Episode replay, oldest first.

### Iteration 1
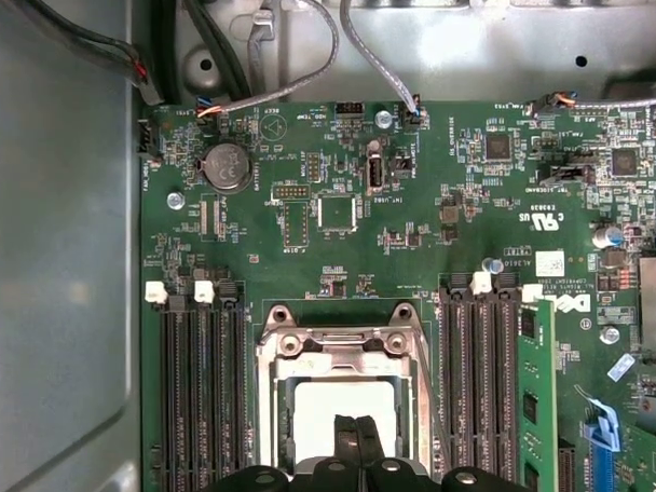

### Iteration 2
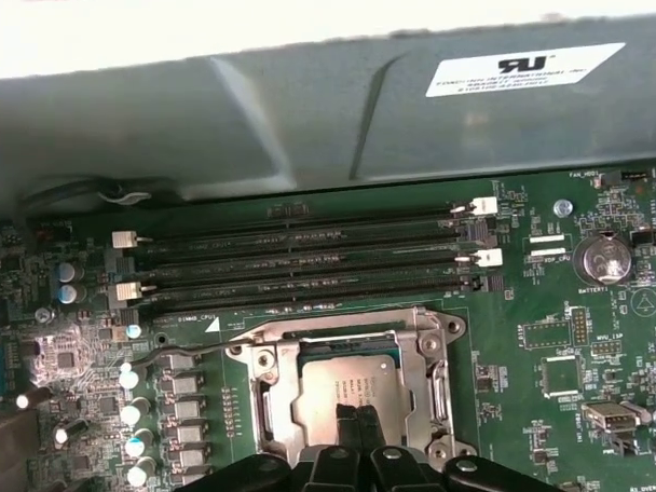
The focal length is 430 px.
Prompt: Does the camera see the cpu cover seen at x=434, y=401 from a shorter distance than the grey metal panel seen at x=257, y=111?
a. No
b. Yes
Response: a. No

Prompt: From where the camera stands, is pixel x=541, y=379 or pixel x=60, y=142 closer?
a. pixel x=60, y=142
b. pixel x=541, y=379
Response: a. pixel x=60, y=142

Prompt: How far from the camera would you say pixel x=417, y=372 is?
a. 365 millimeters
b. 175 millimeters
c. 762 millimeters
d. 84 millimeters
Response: b. 175 millimeters

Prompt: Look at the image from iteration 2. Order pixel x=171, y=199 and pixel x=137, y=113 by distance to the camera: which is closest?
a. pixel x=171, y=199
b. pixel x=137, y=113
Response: b. pixel x=137, y=113

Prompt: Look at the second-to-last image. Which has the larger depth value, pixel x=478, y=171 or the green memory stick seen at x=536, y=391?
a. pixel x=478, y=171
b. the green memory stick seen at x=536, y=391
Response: a. pixel x=478, y=171

